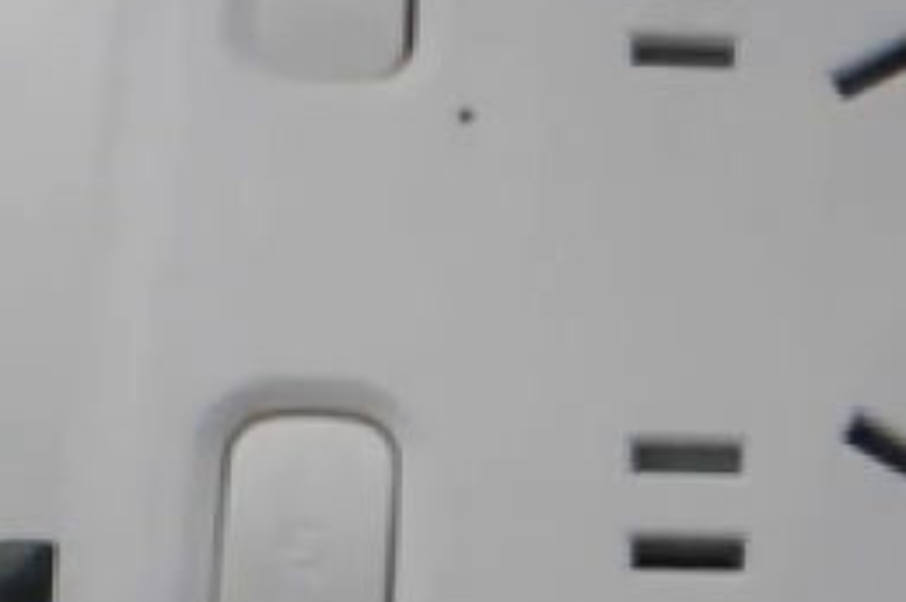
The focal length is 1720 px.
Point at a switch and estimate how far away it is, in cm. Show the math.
Location: (309, 519)
Edge pixels: (217, 549), (388, 561)
Apparent size = √((388 − 217)² + (561 − 549)²) = 171 px
Actual size ≈ 1.0 cm
Depth = focal length × actual size ÷ apparent size = 1720 × 1.0 ÷ 171 = 10.1 cm
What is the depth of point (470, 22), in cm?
11.0
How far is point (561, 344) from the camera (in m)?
0.104
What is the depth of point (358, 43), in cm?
11.0
